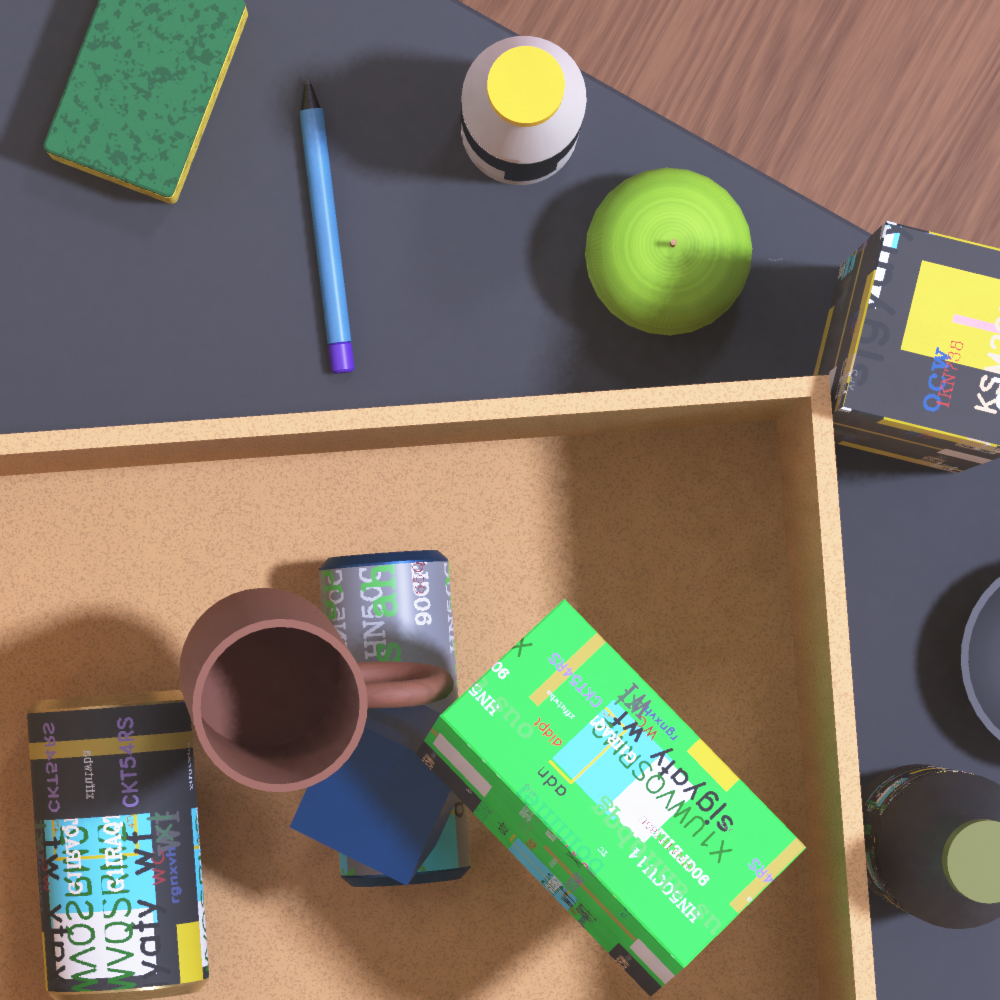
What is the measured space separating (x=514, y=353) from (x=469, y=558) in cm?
8.7

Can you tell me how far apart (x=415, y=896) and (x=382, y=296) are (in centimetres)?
24.9

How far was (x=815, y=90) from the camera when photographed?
244.4 cm

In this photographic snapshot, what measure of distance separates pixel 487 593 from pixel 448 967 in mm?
155

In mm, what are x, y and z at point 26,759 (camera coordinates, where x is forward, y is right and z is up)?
(1822, -196, -107)

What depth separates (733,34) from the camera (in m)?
2.444

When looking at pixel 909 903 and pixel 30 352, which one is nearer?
pixel 909 903

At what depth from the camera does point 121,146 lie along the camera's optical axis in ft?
5.912

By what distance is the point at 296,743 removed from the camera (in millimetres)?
1716

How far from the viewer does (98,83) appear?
5.914ft

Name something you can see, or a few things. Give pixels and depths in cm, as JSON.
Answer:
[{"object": "bottle", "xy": [934, 844], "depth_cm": 164.1}, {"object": "sponge", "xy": [145, 90], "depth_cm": 180.3}]

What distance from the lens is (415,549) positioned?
1.828 metres

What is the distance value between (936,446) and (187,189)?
34.0 cm

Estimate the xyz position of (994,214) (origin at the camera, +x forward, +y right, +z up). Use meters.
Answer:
(2.442, 0.274, 0.158)

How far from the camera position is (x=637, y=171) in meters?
1.838

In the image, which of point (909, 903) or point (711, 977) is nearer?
point (909, 903)

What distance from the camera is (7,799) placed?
5.976ft
